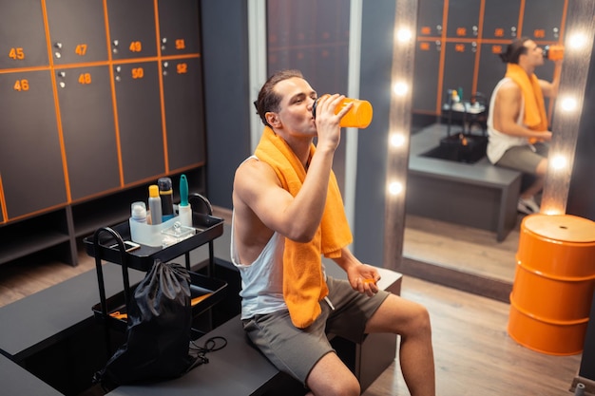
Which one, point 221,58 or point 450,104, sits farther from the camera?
point 221,58

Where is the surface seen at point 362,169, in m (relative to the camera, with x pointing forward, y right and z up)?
(3.06, 0.34, 0.15)

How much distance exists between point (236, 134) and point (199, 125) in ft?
0.88

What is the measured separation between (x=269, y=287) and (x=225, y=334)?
253 mm

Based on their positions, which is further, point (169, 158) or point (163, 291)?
point (169, 158)

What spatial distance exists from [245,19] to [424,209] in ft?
4.92

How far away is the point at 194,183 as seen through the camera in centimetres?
393

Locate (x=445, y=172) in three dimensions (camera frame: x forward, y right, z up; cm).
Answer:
(292, 74, 13)

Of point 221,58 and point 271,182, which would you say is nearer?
point 271,182

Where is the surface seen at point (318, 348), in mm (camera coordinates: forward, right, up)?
(1643, 60, -426)

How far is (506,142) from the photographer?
2.69 meters

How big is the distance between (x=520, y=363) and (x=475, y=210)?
2.69 feet

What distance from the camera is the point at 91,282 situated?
223 cm

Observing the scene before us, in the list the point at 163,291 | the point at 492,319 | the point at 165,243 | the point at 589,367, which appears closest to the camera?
the point at 163,291

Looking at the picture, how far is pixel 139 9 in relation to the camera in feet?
10.5

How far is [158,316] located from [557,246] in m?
1.60

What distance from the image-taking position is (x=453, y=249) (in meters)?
3.02

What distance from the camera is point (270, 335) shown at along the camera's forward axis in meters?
1.72

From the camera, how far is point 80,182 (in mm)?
3109

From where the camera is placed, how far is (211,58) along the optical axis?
3.59m

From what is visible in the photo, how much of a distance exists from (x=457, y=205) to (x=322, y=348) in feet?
5.13

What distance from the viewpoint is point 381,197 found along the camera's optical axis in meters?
3.04

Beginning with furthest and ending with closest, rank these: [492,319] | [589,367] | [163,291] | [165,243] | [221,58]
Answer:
1. [221,58]
2. [492,319]
3. [589,367]
4. [165,243]
5. [163,291]
